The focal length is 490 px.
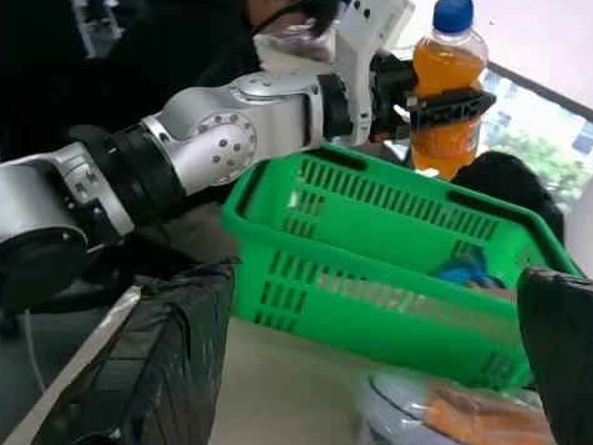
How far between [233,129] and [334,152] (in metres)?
0.372

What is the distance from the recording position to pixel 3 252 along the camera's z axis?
0.863ft

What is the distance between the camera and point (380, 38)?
319mm

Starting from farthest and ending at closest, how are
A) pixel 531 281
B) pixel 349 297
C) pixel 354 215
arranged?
pixel 354 215
pixel 349 297
pixel 531 281

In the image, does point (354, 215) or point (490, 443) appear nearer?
point (490, 443)

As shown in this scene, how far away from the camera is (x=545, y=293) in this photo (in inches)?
3.36

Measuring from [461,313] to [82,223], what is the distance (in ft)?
1.067

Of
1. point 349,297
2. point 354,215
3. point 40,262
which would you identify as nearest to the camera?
point 40,262

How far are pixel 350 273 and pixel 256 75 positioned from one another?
0.195 metres

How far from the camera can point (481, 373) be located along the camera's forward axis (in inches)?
18.61

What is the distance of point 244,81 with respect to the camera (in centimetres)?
33.7

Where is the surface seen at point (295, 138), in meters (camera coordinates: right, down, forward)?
(0.000, -0.058, 0.350)

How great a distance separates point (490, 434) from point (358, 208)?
1.269ft

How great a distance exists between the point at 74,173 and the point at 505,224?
0.557 metres

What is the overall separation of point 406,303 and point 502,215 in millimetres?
293

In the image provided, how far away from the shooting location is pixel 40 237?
270 millimetres

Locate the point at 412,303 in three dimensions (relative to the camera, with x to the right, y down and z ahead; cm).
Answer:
(10.8, 7.5, 44.7)

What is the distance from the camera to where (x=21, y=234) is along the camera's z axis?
0.870 ft

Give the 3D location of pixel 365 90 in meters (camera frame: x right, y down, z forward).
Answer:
(0.048, -0.090, 0.338)

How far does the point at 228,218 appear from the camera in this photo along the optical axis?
45.0 centimetres

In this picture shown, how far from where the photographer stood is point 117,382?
6.0cm
